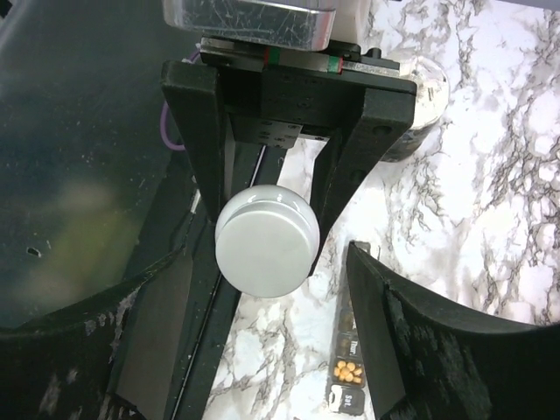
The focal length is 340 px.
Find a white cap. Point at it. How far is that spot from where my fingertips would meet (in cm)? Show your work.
Where the fingertips would meet: pixel (268, 257), depth ≈ 14.9 cm
White cap: pixel (267, 227), depth ≈ 13.5 cm
Forward = object depth - fingertip depth = 13.5 - 14.9 = -1.4 cm
Right of the fingertips ≈ 0.0 cm
Down from the fingertips ≈ -1.3 cm
Distance = sqrt(forward^2 + right^2 + down^2) = sqrt((-1.4)^2 + 0.0^2 + (-1.3)^2) = 1.9 cm
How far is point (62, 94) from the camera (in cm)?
54.1
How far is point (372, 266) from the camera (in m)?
0.118
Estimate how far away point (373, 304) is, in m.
0.108
